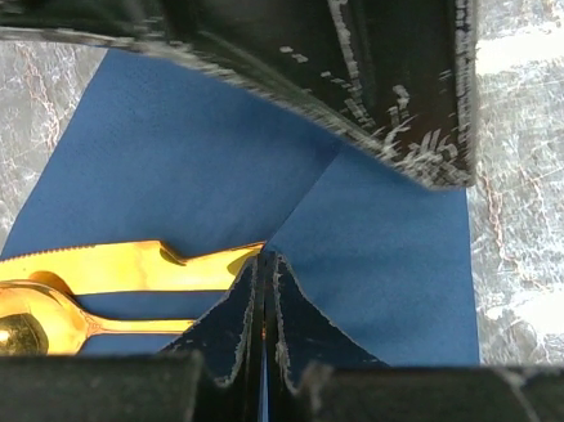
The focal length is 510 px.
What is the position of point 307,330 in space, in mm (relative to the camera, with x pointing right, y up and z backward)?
(5, -22, -94)

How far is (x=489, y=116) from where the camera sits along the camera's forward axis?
148mm

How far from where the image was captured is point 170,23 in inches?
3.99

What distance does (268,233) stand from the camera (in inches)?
6.87

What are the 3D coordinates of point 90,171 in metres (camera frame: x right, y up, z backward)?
(-0.074, 0.015, -0.195)

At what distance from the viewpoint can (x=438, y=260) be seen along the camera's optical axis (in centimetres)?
15.3

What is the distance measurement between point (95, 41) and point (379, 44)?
0.192 feet

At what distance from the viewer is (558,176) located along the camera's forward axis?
14.4 centimetres

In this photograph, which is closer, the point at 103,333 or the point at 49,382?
the point at 49,382

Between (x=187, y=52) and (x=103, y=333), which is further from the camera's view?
(x=103, y=333)

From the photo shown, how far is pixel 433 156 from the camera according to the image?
0.124 m

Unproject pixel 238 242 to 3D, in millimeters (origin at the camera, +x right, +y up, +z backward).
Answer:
(-15, -11, -179)

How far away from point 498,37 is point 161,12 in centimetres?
9.9

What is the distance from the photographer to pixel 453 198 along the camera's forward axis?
0.151 meters

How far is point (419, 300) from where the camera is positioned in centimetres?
15.6

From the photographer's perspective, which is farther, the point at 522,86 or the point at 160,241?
the point at 160,241

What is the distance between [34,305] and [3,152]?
0.222 ft

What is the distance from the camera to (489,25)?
0.479ft

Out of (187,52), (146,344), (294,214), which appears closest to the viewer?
(187,52)

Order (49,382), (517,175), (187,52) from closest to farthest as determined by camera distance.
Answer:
(49,382)
(187,52)
(517,175)

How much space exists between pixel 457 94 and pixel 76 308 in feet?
0.510

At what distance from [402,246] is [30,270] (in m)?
0.146

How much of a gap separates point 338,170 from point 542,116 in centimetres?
6.1
